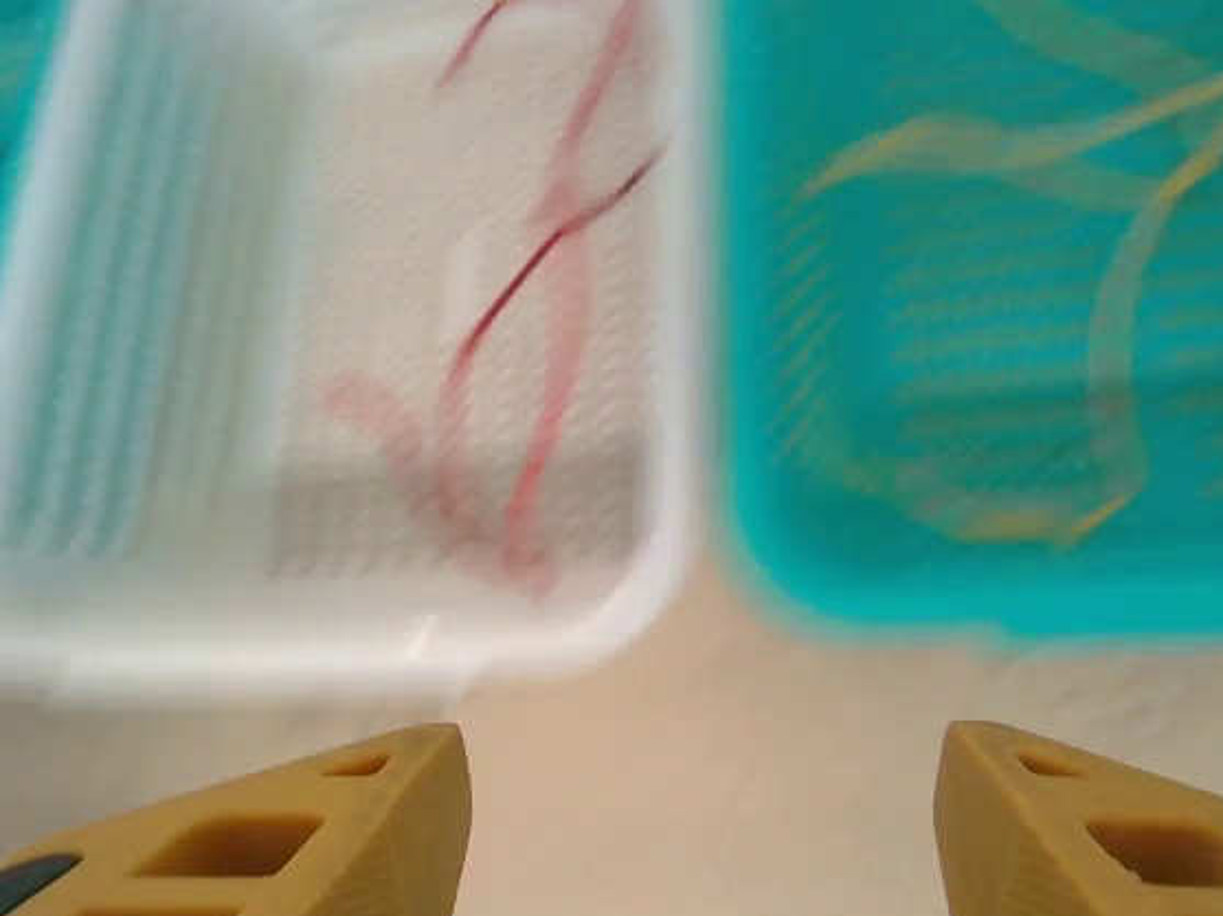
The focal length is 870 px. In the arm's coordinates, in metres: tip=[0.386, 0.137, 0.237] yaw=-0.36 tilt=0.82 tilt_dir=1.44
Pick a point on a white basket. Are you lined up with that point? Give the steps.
White basket: pixel (260, 216)
Spot straight below the gripper: (862, 748)
Error right in the image ≈ -0.265 m
Error up in the image ≈ 0.237 m
Image right, in the arm's axes = (cos(yaw), sin(yaw)) = (cos(-0.36), sin(-0.36)) = (0.936, -0.352)
Image up, in the arm's axes = (-sin(yaw), cos(yaw)) = (0.352, 0.936)
Move = error right * image right + error up * image up = -0.265 * (0.936, -0.352) + 0.237 * (0.352, 0.936) = (-0.165, 0.315) m
Target = tip + move = (0.386, 0.137) + (-0.165, 0.315) = (0.221, 0.452) m
Distance to move = sqrt((-0.165)^2 + 0.315^2) = 0.356 m
Lined up (within 0.02 m)? 0.356 >= 0.02, so no
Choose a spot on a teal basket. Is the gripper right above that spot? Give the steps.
Teal basket: pixel (1066, 187)
Spot straight below the gripper: (862, 748)
Error right in the image ≈ 0.090 m
Error up in the image ≈ 0.205 m
Image right, in the arm's axes = (cos(yaw), sin(yaw)) = (cos(-0.36), sin(-0.36)) = (0.936, -0.352)
Image up, in the arm's axes = (-sin(yaw), cos(yaw)) = (0.352, 0.936)
Move = error right * image right + error up * image up = 0.090 * (0.936, -0.352) + 0.205 * (0.352, 0.936) = (0.156, 0.160) m
Target = tip + move = (0.386, 0.137) + (0.156, 0.160) = (0.542, 0.297) m
Distance to move = sqrt(0.156^2 + 0.160^2) = 0.223 m
Lined up (within 0.02 m)? 0.223 >= 0.02, so no
